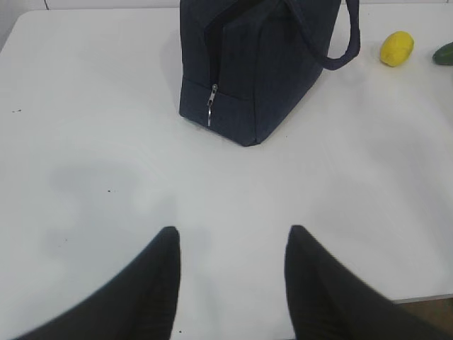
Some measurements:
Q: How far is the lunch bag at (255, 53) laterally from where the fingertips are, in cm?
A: right 2.6
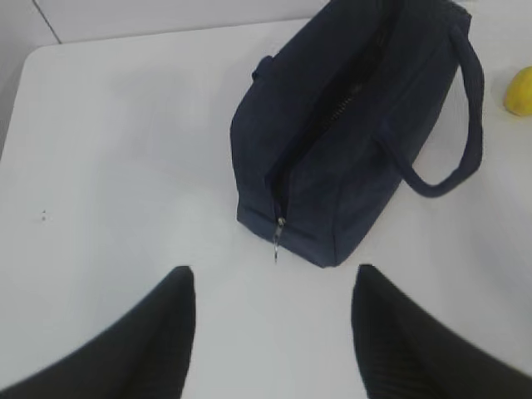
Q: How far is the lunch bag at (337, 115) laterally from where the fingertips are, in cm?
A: right 5.1
